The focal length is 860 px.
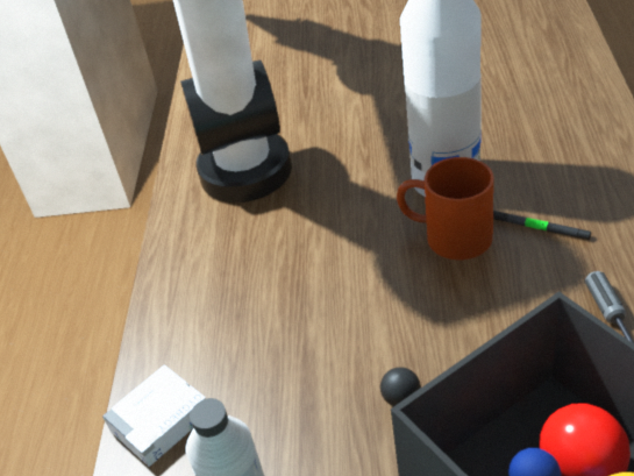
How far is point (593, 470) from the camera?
0.723 metres

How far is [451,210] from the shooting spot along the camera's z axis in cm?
95.5

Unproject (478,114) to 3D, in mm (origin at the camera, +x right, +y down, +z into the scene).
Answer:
(192, -147, 1025)

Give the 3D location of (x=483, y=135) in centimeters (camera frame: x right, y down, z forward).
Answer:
(22.6, -13.9, 117.2)

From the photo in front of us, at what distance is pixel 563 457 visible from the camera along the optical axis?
733 millimetres

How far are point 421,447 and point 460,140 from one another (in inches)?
17.29

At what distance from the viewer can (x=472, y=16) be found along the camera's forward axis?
93.5 centimetres

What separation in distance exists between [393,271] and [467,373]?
0.870 feet

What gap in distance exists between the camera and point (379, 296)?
980mm

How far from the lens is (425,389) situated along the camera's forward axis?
73.1cm

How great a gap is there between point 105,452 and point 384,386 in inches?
11.56

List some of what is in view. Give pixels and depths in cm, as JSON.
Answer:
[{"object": "ball", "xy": [398, 385], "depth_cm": 83.8}, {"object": "pen", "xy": [542, 225], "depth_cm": 101.7}, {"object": "bottle", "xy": [227, 467], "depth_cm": 71.2}, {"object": "mug", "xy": [455, 218], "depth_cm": 96.2}]

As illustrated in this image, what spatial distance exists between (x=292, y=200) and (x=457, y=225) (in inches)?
9.78

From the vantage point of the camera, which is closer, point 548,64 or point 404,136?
point 404,136

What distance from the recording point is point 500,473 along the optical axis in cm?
79.4

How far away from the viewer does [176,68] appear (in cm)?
267.8
